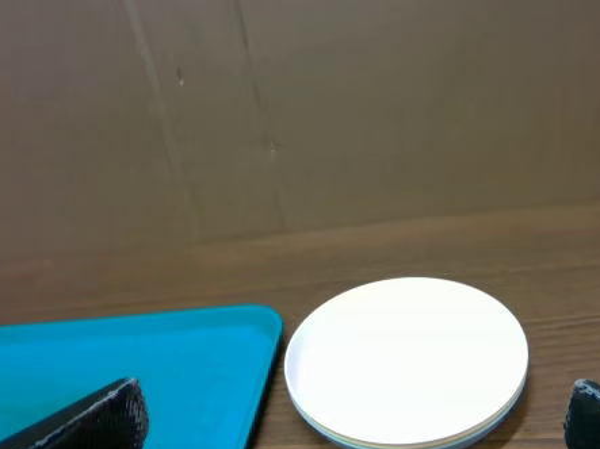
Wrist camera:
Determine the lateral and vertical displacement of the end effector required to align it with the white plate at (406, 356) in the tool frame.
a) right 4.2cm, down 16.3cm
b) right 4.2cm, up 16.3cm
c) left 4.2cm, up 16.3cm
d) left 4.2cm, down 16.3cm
a
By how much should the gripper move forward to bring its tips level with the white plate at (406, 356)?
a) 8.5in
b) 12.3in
a
